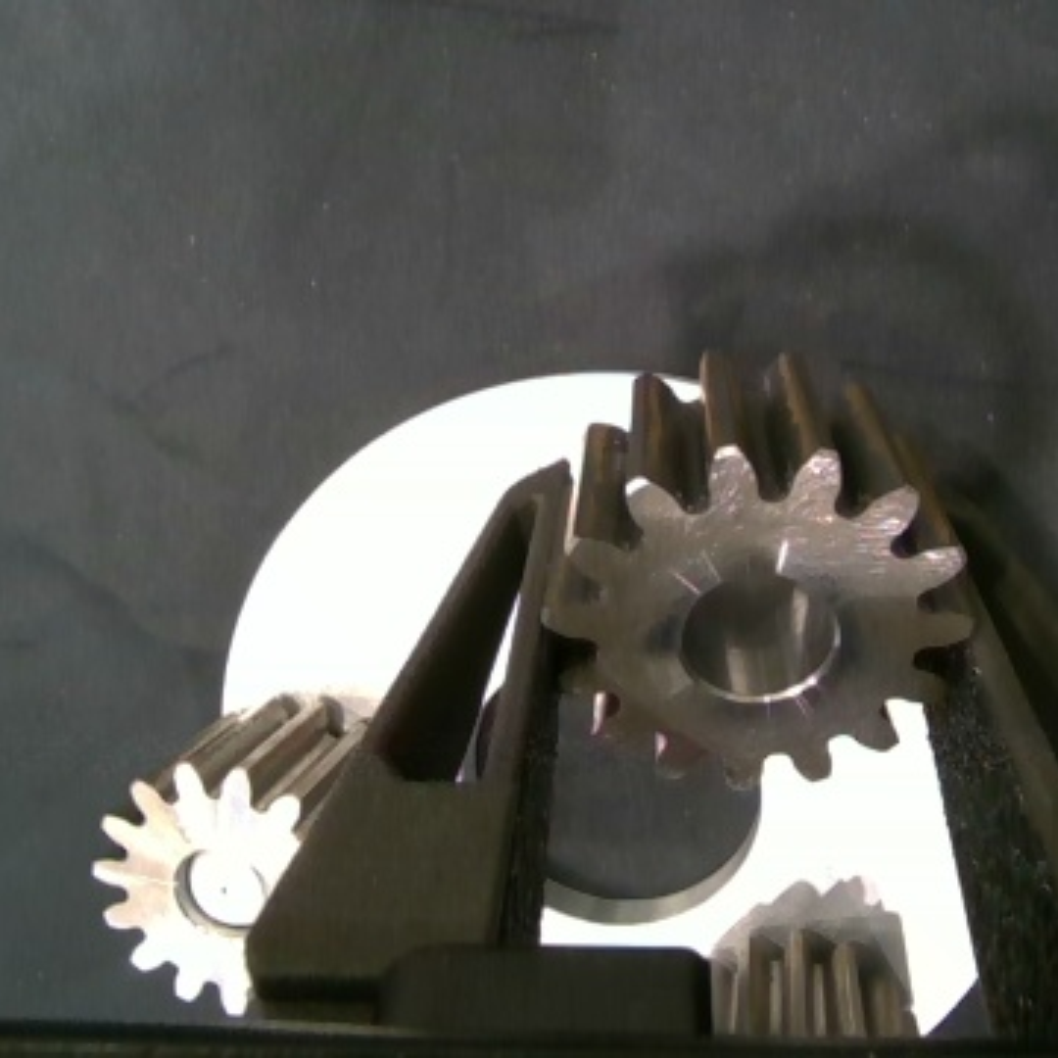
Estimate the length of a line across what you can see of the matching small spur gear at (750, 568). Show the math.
Real size ~ 4.0 cm
Endpoints: (572, 525), (969, 622)
Size in the image = sqrt((969 - 572)**2 + (622 - 525)**2) = 409 px
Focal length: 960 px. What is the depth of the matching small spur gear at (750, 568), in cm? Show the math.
Depth = focal length * real size / size in the image = 960 * 4.0 / 409 = 9.4 cm
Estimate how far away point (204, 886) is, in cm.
13.5
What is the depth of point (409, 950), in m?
0.064
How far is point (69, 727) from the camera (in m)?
0.176
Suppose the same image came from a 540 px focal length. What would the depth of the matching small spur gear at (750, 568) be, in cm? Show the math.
Depth = focal length * real size / size in the image = 540 * 4.0 / 409 = 5.3 cm
